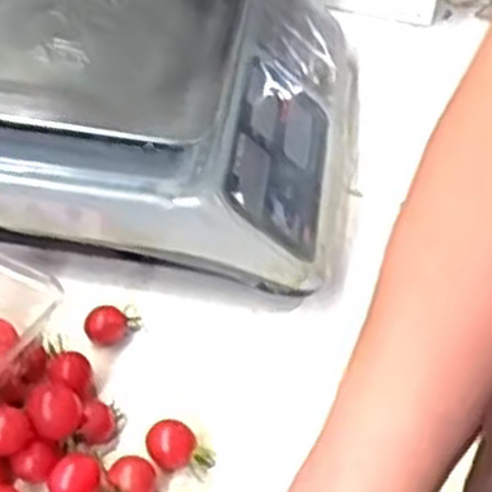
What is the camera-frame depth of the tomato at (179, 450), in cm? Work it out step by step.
Opposite edges: (147, 452), (212, 453)
True span parallel to the image plane ≈ 3.9 cm
Apparent span = √((212 − 147)² + (453 − 452)²) = 65 px
Focal length ≈ 1010 px
Depth = focal length × true span / apparent span = 1010 × 3.9 / 65 = 60.6 cm
